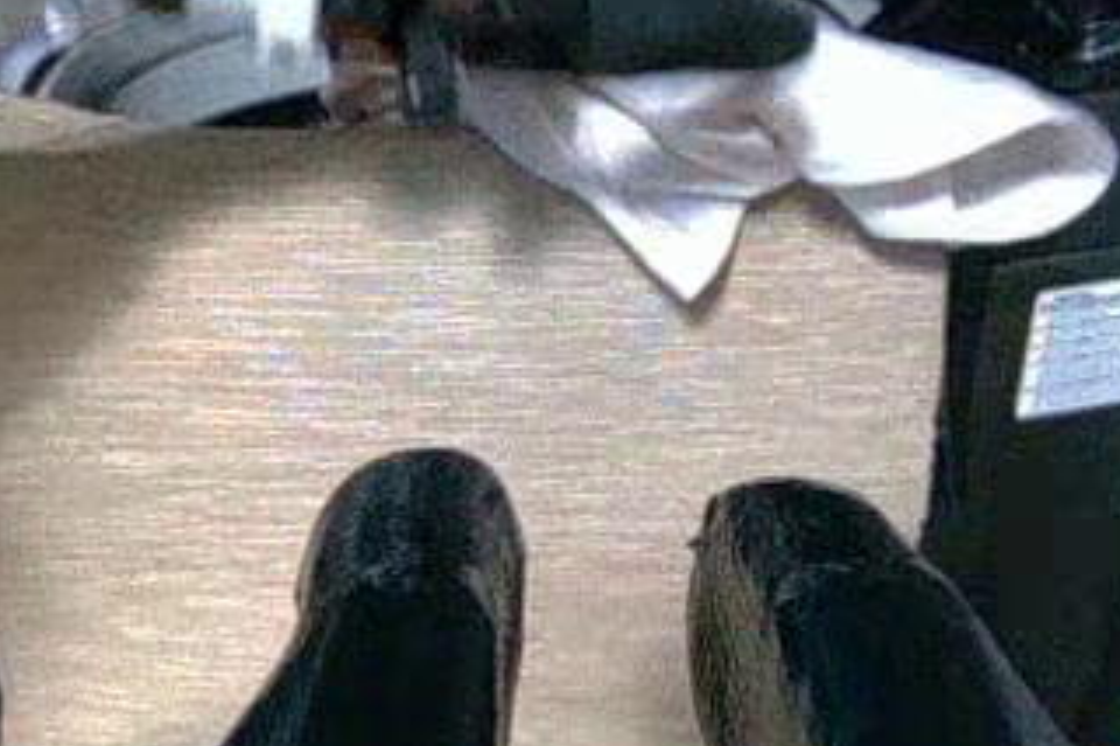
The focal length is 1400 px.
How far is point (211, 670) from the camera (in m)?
0.46
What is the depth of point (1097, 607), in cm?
49.0
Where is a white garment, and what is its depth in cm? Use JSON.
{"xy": [939, 152], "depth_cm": 38.2}
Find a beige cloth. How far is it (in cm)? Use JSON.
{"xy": [155, 334], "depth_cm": 40.8}
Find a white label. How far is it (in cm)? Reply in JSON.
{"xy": [1118, 337], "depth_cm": 42.7}
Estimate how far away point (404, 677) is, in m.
0.07
